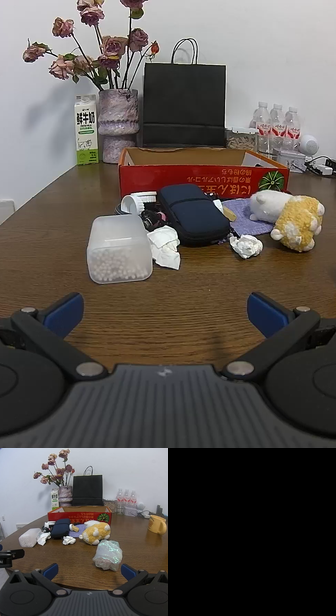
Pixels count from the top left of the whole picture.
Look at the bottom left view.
Depth estimate for the open red cardboard box located at (79, 516), please. Answer in a sentence.
Its depth is about 0.469 m.

How much further away from here is the yellow mug located at (157, 524) than the yellow-and-white plush toy located at (96, 532)? Tell me briefly.
Around 0.090 m deeper.

Is the navy zip case located at (60, 528) less than 0.6 m from the camera?
yes

